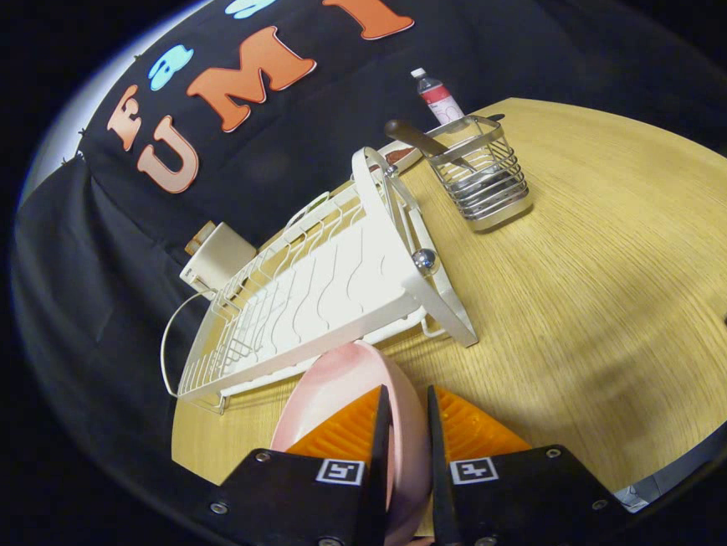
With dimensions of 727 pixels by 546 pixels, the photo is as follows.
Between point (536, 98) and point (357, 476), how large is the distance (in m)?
0.892

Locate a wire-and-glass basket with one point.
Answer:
(482, 179)

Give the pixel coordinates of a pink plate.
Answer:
(331, 393)

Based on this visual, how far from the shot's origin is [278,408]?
259 millimetres

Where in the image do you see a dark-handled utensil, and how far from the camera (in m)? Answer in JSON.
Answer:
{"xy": [419, 141], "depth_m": 0.156}

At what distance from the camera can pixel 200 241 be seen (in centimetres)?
61.7

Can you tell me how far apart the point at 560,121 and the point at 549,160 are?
157 mm

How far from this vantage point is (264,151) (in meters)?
0.683

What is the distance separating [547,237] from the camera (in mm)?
183

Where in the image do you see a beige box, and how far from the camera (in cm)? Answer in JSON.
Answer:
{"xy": [218, 254], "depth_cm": 61.7}

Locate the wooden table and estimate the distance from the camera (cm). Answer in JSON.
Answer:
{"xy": [616, 284], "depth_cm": 12.0}

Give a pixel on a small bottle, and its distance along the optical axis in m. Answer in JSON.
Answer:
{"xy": [436, 96], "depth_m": 0.421}

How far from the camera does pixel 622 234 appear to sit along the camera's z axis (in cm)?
13.3

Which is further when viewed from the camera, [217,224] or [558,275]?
[217,224]

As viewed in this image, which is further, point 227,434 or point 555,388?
point 227,434

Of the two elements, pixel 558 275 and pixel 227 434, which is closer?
pixel 558 275

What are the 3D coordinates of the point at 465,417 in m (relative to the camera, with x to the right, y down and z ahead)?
(0.041, 0.072, 0.097)

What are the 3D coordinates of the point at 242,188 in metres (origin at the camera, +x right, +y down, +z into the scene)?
(-0.391, -0.299, 0.770)

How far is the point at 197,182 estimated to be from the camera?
74.1 cm

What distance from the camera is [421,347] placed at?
0.645 feet

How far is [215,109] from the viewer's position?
56.9cm

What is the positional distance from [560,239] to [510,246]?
0.044 meters

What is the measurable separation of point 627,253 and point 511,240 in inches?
4.02
